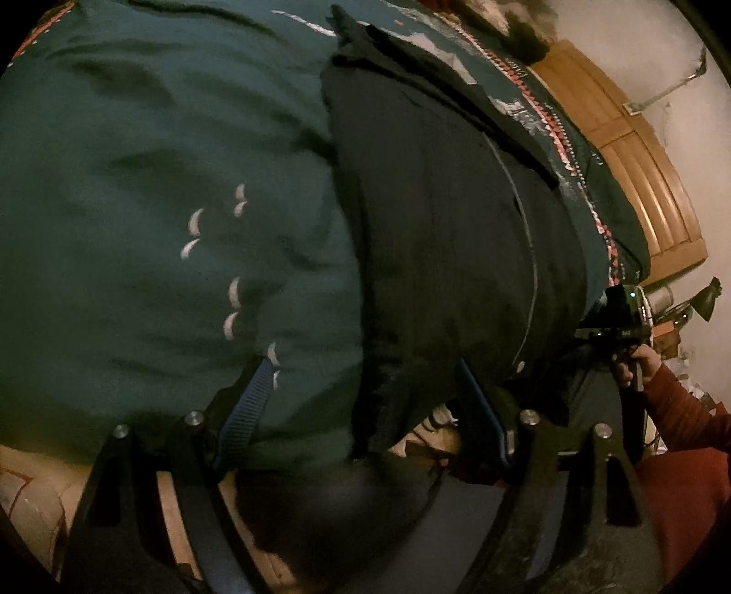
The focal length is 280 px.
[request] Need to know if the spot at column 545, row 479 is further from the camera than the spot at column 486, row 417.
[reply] no
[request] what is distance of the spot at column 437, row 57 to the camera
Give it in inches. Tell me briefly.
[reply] Maybe 12.3 inches.
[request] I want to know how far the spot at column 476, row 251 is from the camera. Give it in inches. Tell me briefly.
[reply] Approximately 8.1 inches.
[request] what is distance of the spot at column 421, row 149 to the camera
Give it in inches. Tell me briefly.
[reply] The depth is 8.0 inches.
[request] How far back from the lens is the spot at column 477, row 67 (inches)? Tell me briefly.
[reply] The camera is 21.6 inches from the spot at column 477, row 67.
